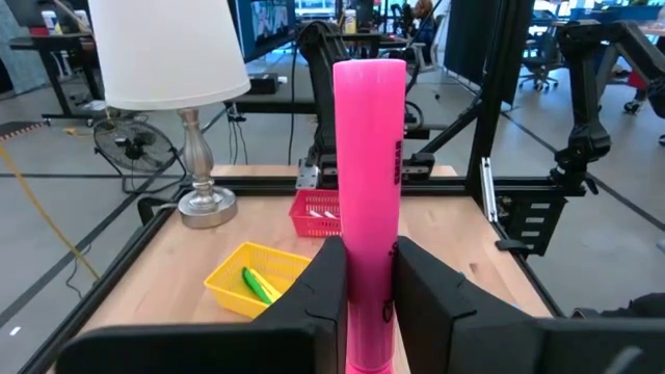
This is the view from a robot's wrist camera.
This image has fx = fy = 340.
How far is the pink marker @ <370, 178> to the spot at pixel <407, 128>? I get 106.9 cm.
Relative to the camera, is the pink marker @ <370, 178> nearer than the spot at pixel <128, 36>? yes
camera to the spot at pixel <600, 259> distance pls That's 188.6 cm.
